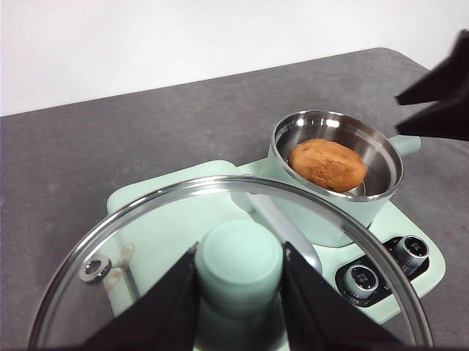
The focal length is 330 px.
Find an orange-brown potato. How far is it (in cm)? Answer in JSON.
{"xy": [327, 164], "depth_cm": 39.4}
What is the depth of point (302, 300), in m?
0.083
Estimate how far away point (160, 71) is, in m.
0.673
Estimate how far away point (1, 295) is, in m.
0.368
